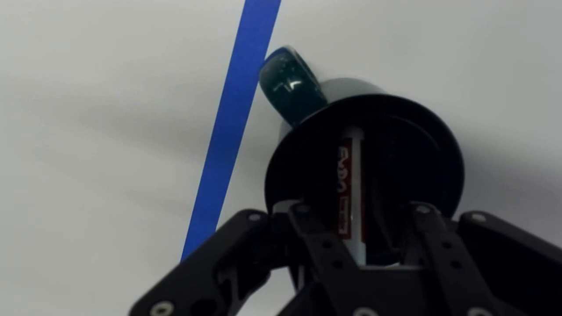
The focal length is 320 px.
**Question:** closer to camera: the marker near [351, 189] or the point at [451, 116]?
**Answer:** marker near [351, 189]

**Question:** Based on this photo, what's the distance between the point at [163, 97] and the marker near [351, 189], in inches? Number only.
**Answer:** 6.2

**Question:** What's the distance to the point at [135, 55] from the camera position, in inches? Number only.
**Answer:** 9.2

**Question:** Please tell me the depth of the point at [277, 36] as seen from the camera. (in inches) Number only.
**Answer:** 8.9

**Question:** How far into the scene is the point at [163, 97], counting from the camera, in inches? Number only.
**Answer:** 9.6

